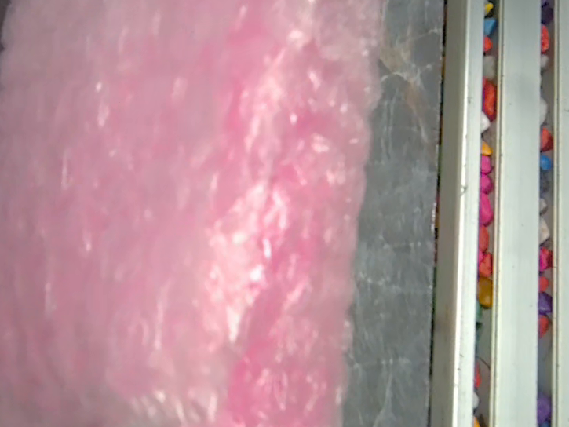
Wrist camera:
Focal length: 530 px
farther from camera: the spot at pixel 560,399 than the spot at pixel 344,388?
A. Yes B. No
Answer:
A
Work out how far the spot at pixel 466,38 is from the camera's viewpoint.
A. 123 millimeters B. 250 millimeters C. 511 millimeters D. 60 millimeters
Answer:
B
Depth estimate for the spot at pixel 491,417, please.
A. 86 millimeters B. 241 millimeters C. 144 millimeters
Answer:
B
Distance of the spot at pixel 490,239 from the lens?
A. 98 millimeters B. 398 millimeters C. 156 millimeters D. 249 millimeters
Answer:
D
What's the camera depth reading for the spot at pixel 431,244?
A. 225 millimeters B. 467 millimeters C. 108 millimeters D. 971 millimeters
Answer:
A
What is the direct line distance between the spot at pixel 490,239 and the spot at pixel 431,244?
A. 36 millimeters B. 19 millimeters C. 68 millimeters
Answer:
A
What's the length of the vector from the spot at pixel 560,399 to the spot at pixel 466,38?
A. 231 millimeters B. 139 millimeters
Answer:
B
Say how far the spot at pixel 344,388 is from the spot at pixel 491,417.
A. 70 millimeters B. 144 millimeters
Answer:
A
